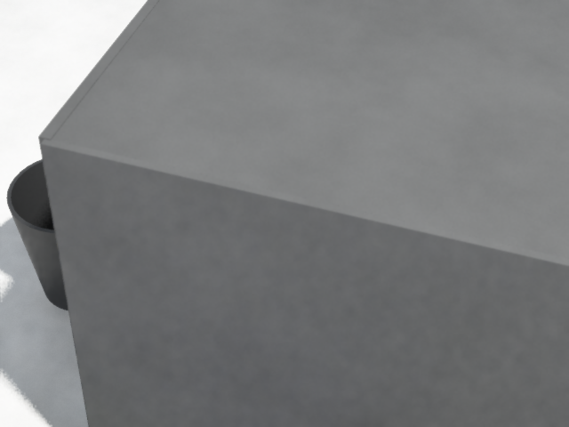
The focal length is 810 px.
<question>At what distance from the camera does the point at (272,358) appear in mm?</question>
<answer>399 millimeters</answer>
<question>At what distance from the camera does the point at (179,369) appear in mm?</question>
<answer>426 millimeters</answer>
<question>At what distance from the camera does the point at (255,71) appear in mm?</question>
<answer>392 millimeters</answer>
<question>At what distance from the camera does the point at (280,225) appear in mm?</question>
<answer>337 millimeters</answer>
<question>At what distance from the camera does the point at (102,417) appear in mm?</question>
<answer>481 millimeters</answer>
